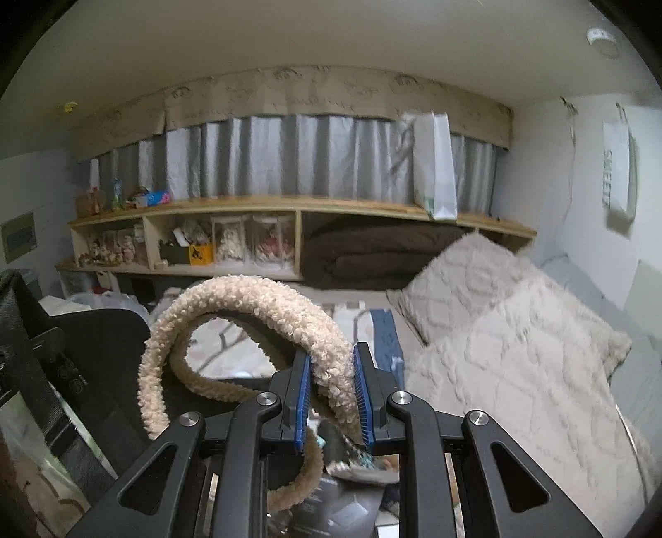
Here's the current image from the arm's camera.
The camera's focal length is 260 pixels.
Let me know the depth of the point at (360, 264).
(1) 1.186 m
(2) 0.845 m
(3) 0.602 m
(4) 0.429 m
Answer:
2
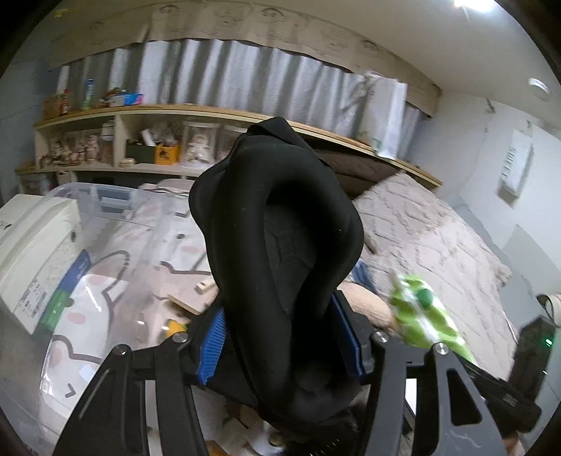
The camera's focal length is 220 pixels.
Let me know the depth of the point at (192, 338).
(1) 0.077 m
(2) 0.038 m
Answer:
1
